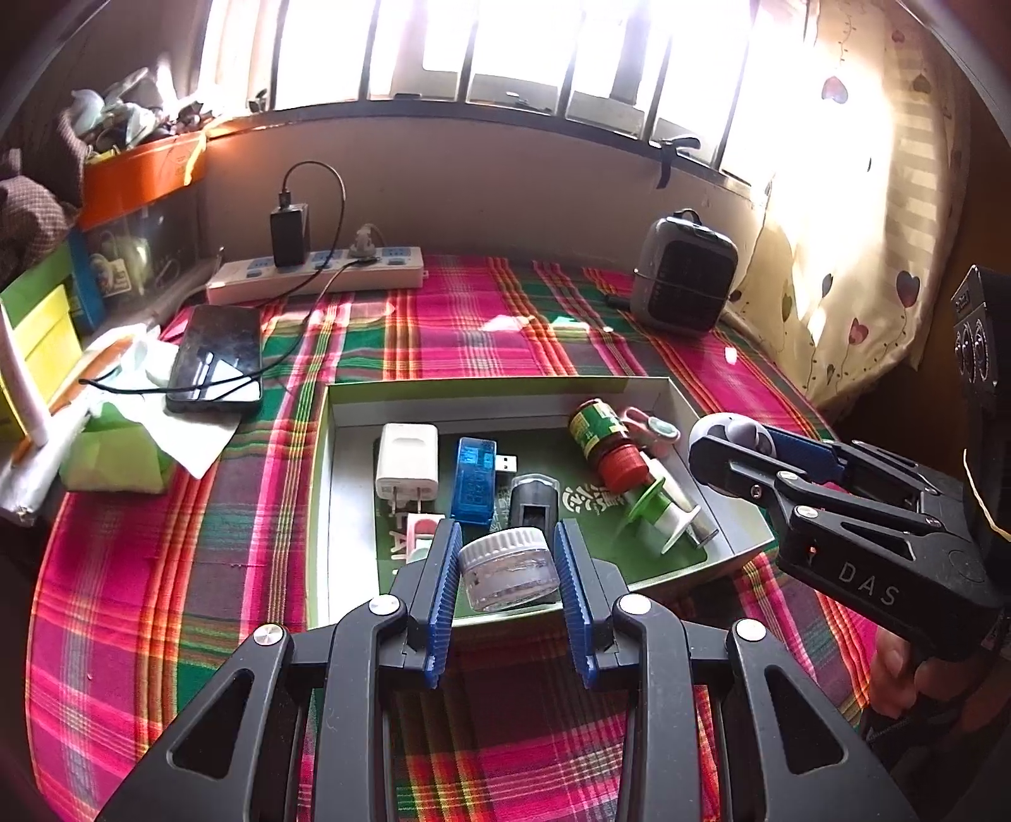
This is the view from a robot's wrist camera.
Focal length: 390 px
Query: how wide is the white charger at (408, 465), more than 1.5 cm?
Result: Yes
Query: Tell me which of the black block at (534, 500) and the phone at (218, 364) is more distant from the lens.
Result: phone
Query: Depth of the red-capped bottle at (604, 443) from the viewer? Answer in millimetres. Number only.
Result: 225
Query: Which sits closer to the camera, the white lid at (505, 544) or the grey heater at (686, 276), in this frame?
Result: white lid
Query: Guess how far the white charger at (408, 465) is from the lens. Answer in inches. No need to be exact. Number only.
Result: 8
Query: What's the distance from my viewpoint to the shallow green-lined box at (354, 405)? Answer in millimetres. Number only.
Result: 226
